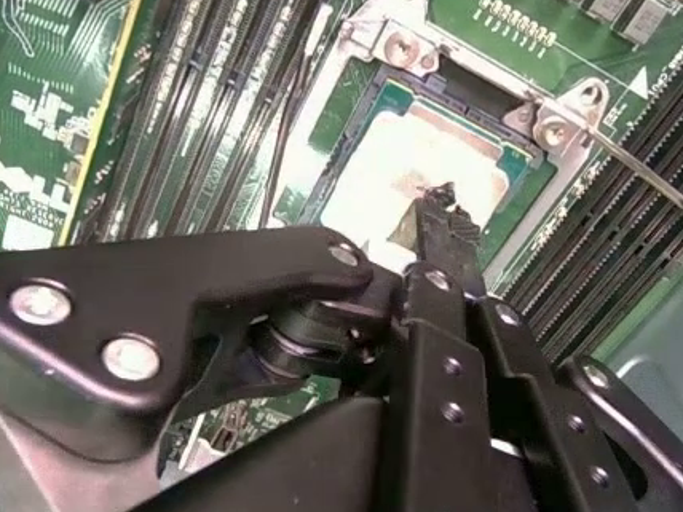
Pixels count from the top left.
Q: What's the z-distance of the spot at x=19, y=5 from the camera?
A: 16.1 centimeters
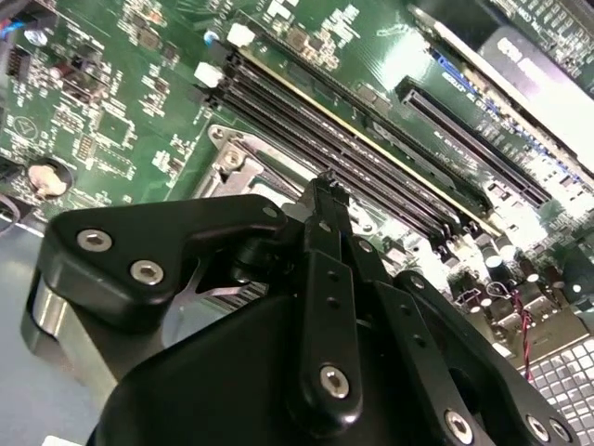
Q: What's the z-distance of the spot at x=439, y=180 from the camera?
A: 15.8 centimeters
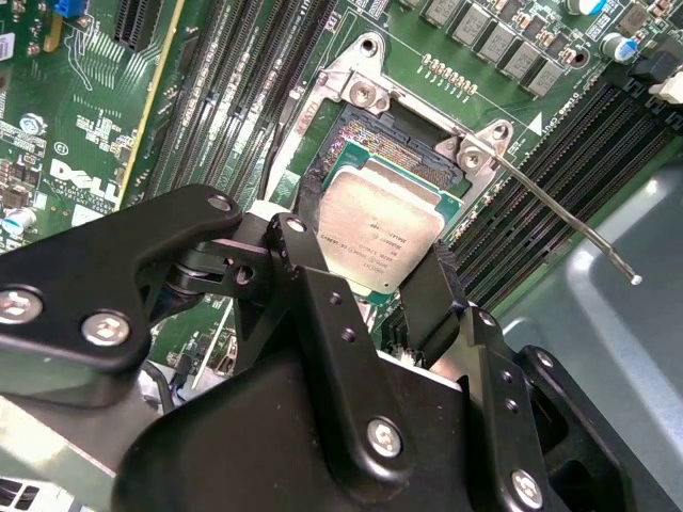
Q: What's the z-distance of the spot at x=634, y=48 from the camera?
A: 12.9 centimeters
